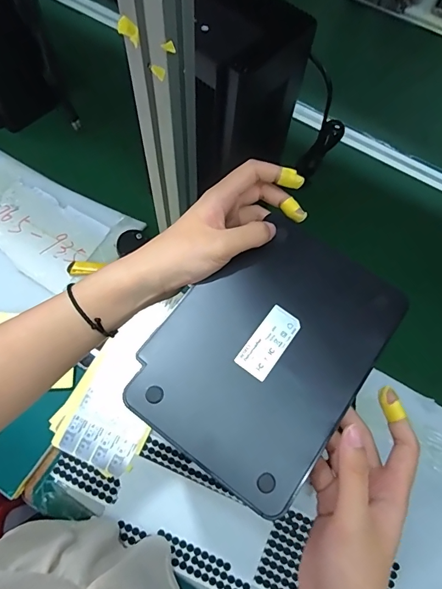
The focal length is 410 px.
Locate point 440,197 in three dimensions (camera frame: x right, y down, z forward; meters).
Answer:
(0.440, -0.194, 0.810)

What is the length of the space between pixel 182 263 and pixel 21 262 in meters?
0.511

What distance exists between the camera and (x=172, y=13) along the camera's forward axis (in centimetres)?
29.0

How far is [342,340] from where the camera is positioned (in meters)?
0.295

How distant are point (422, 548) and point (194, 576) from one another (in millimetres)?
316

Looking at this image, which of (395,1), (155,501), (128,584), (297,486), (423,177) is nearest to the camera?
(297,486)

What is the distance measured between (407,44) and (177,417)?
1.185 metres

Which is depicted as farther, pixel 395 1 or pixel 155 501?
pixel 395 1

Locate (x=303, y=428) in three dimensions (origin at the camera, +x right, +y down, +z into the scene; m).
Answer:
(0.056, 0.091, 0.275)

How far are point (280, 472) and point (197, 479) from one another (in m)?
0.352

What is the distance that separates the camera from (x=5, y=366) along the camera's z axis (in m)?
0.303

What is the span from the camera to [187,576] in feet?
1.757

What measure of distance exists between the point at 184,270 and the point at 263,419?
4.71 inches

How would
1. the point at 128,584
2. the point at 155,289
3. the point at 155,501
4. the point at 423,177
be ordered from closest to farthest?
the point at 155,289 < the point at 128,584 < the point at 155,501 < the point at 423,177

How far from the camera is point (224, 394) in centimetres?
28.4

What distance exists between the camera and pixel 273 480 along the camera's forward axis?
26.4cm

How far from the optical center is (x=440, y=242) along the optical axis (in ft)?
2.776

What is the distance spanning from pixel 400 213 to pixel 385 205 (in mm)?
36

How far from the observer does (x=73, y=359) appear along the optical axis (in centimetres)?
32.5

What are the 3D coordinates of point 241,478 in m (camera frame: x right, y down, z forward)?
(0.014, 0.119, 0.263)

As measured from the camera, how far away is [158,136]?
0.391m

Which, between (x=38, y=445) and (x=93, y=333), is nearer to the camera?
(x=93, y=333)

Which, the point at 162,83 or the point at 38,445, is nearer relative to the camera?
the point at 162,83
